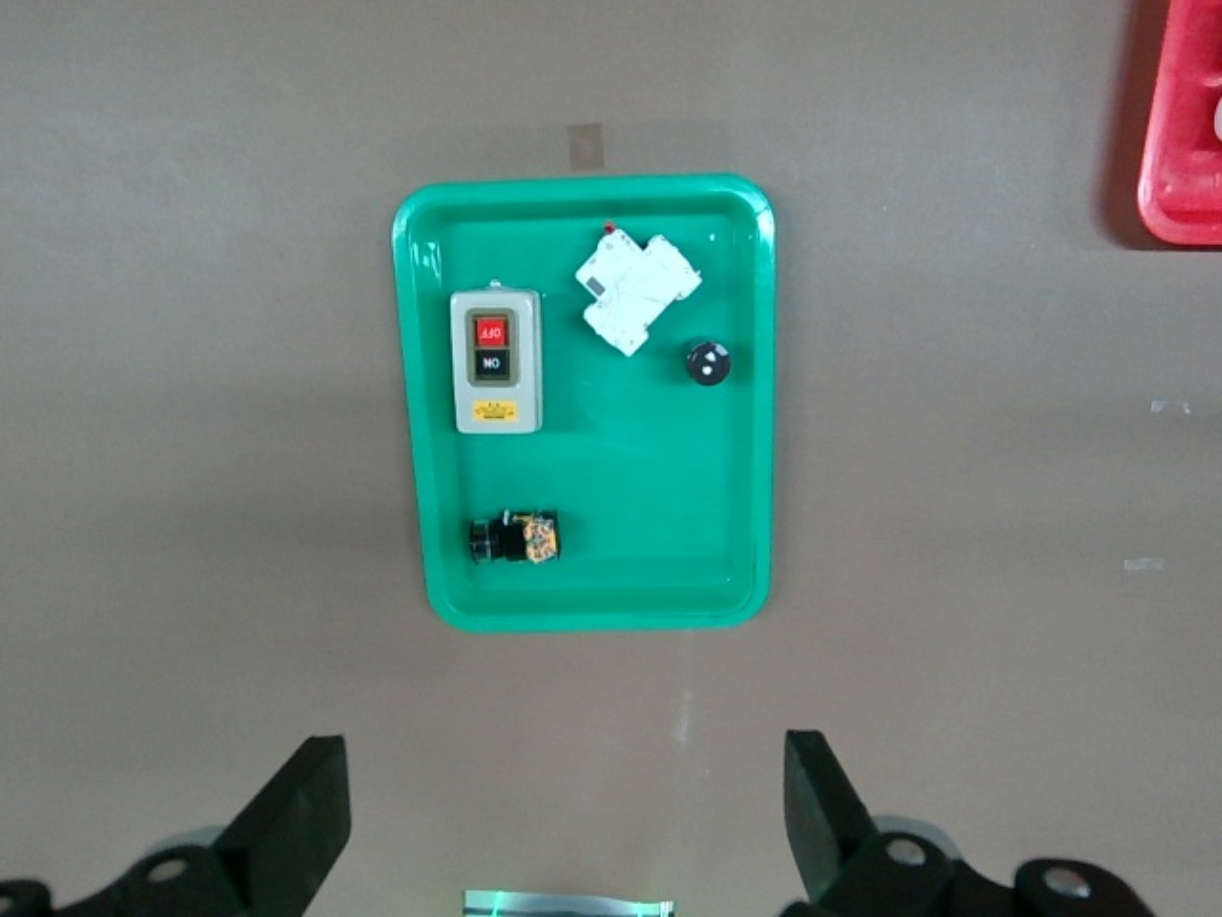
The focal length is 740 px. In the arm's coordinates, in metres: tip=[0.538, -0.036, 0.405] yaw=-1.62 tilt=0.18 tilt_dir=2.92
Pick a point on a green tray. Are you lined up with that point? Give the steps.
Green tray: at (652, 463)
Where the gripper would land: (619, 407)
Offset right in the picture ~ 0.024 m
Offset up in the picture ~ -0.043 m
Picture right, in the arm's axes = (cos(yaw), sin(yaw)) = (cos(-1.62), sin(-1.62)) = (-0.049, -0.999)
Picture up, in the arm's axes = (-sin(yaw), cos(yaw)) = (0.999, -0.049)
Move = offset right * picture right + offset up * picture up = 0.024 * (-0.049, -0.999) + (-0.043) * (0.999, -0.049) = (-0.044, -0.022) m
Goal = tip + move = (0.538, -0.036) + (-0.044, -0.022) = (0.494, -0.058) m
Length of the move = sqrt((-0.044)**2 + (-0.022)**2) = 0.049 m
Lined up (within 0.02 m)? 0.049 >= 0.02, so no
